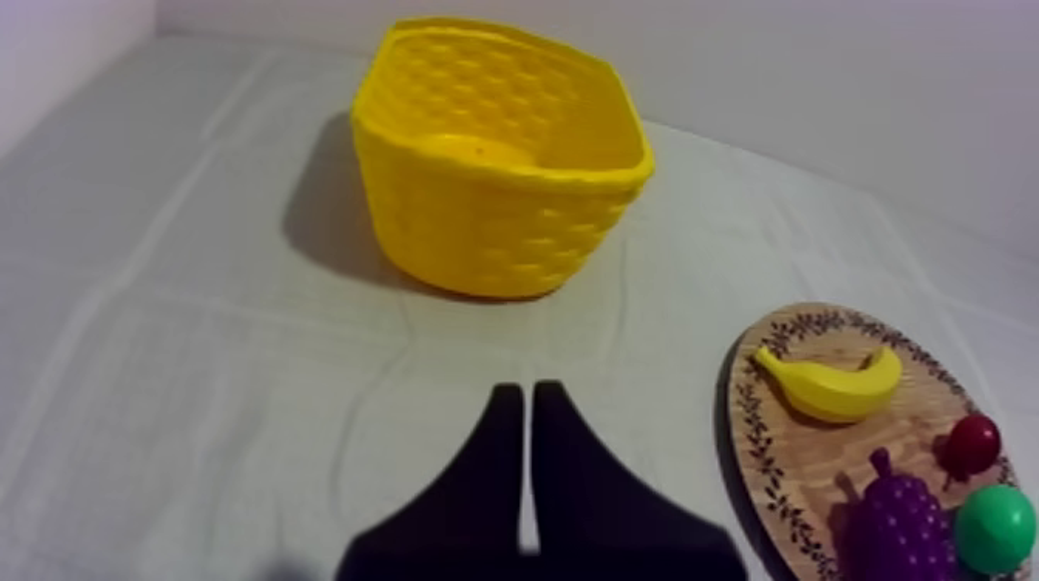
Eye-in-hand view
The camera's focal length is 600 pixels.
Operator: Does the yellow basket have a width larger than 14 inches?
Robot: No.
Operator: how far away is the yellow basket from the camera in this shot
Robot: 13.1 inches.
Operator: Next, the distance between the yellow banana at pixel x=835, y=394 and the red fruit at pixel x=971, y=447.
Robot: 6.0 inches.
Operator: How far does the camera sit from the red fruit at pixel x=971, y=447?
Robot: 14.5 inches.
